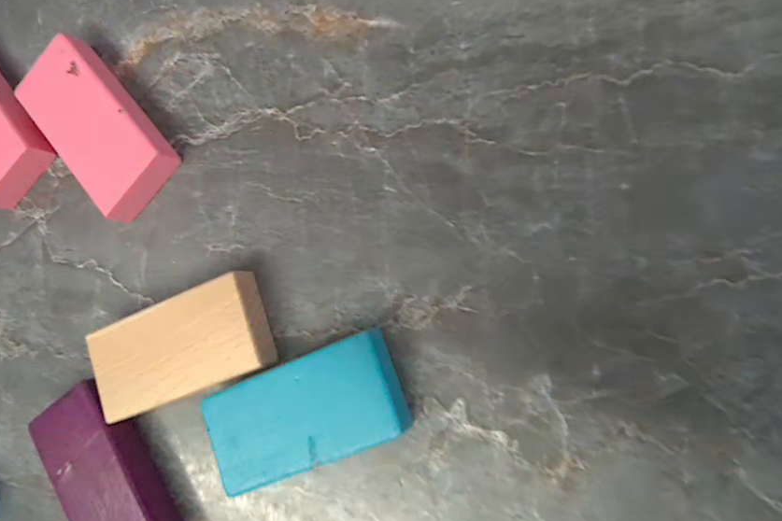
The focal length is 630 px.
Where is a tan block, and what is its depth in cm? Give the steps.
Position in the image: (197, 340)
Edge pixels: (162, 301), (196, 393)
Size in pixels = √((196 - 162)² + (393 - 301)²) = 98 px
Physical size ≈ 3.0 cm
Depth = focal length · physical size / size in pixels = 630 · 3.0 / 98 = 19.3 cm
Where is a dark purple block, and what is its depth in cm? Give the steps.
Position in the image: (109, 487)
Edge pixels: (61, 503), (151, 458)
Size in pixels = √((151 - 61)² + (503 - 458)²) = 101 px
Physical size ≈ 3.3 cm
Depth = focal length · physical size / size in pixels = 630 · 3.3 / 101 = 20.6 cm
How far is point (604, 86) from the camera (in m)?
0.178
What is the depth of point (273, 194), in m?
0.208
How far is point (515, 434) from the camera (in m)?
0.181
